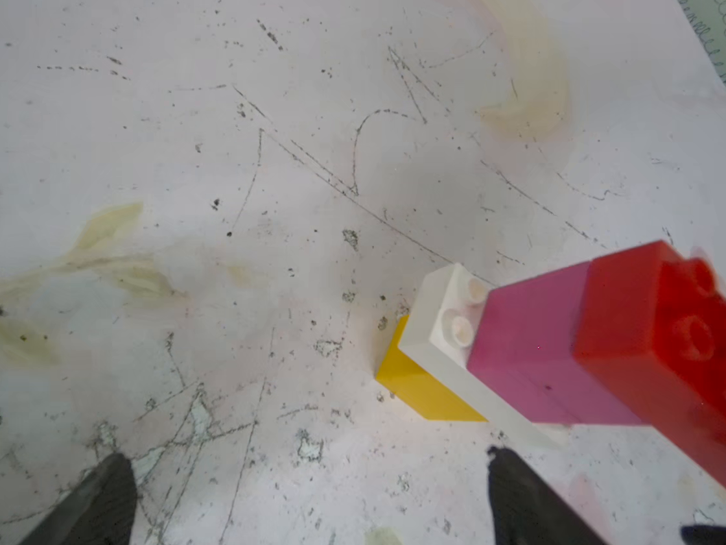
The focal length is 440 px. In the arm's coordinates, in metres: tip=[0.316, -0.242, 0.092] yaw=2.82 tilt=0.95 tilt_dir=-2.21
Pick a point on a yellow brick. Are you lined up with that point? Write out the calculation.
Yellow brick: at (399, 374)
Spot straight below the gripper: (228, 461)
Offset right in the picture ≈ 0.064 m
Offset up in the picture ≈ 0.030 m
Picture right, in the arm's axes = (cos(yaw), sin(yaw)) = (cos(2.82), sin(2.82)) = (-0.949, 0.316)
Picture up, in the arm's axes = (-sin(yaw), cos(yaw)) = (-0.316, -0.949)
Move = offset right × picture right + offset up × picture up = 0.064 × (-0.949, 0.316) + 0.030 × (-0.316, -0.949) = (-0.070, -0.008) m
Goal = tip + move = (0.316, -0.242) + (-0.070, -0.008) = (0.246, -0.250) m
Length of the move = √((-0.070)² + (-0.008)²) = 0.070 m
Lined up (within 0.02 m)? 0.070 ≥ 0.02, so no
